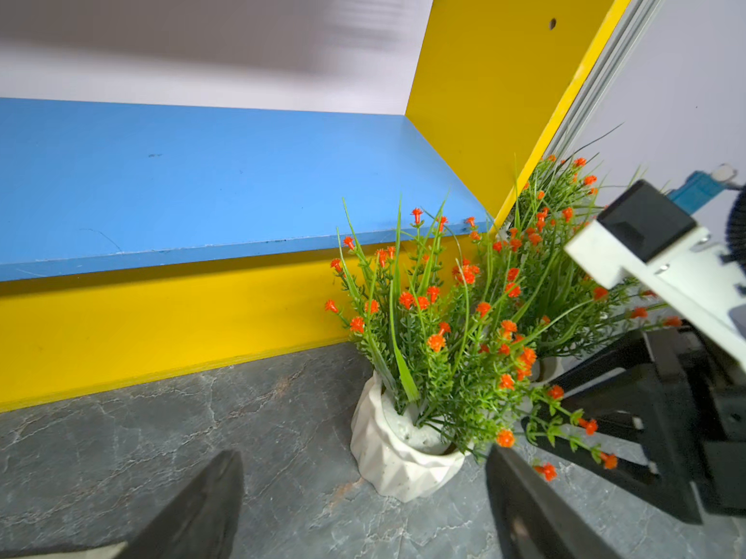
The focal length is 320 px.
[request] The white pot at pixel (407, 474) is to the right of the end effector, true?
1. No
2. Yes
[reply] 2. Yes
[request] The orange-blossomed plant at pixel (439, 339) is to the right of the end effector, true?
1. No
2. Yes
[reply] 2. Yes
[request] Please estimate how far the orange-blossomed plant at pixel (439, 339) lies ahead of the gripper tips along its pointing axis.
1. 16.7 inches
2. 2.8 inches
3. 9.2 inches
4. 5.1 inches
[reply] 2. 2.8 inches
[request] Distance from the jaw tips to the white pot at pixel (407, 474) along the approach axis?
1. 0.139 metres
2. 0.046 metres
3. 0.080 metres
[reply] 3. 0.080 metres
